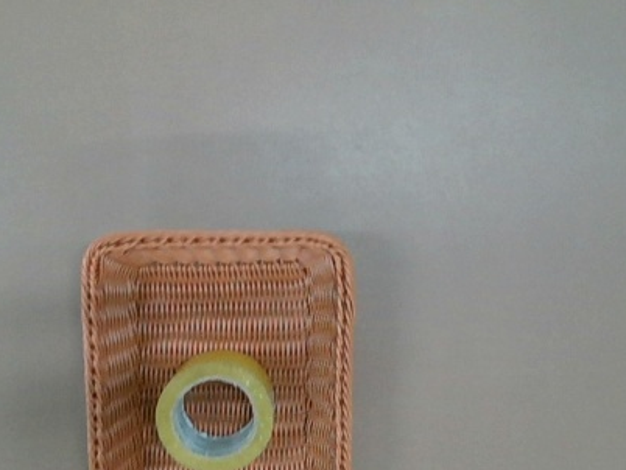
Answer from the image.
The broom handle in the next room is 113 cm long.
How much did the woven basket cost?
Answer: Can't tell from the photo.
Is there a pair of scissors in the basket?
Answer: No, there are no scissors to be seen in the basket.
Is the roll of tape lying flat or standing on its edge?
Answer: The roll of tape is lying flat.
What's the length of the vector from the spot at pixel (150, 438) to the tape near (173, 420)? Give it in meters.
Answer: ~0.065 m
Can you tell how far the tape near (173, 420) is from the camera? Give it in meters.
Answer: ~0.558 m
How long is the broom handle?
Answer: The broom handle is 113 cm long.
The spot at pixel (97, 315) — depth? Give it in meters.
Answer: ~0.539 m
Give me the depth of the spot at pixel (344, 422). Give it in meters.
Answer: ~0.548 m
